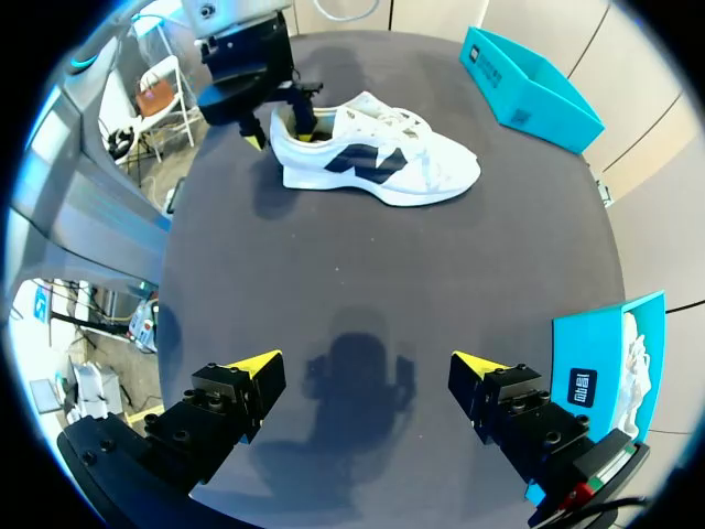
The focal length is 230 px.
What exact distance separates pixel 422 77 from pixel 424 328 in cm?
55.4

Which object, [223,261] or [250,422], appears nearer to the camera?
[250,422]

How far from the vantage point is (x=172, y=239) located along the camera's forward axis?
0.292 meters

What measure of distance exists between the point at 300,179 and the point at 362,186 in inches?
3.52

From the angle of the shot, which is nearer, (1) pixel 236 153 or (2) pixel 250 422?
(2) pixel 250 422

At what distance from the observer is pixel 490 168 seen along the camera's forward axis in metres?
0.336

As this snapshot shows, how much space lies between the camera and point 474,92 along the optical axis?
39.8 cm

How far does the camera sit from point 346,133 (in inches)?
8.96

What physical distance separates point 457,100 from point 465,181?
281 mm

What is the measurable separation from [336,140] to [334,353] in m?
0.248

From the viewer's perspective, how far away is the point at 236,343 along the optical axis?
262mm

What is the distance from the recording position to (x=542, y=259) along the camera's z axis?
11.79 inches

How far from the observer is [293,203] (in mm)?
309

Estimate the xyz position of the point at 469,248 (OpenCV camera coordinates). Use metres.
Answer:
(0.142, -0.032, 0.299)

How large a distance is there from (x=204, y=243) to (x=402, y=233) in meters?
0.299

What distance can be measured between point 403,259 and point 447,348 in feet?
0.419

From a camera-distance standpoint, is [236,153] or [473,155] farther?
[236,153]

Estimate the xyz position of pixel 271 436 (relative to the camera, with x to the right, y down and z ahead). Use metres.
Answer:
(-0.129, 0.222, 0.233)

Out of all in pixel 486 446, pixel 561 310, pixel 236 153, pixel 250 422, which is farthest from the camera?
pixel 236 153

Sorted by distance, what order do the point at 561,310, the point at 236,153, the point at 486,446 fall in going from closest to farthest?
1. the point at 486,446
2. the point at 561,310
3. the point at 236,153

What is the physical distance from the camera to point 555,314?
0.279 m

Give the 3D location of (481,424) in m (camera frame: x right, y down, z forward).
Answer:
(0.045, 0.060, 0.068)

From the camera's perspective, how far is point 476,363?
9.1cm
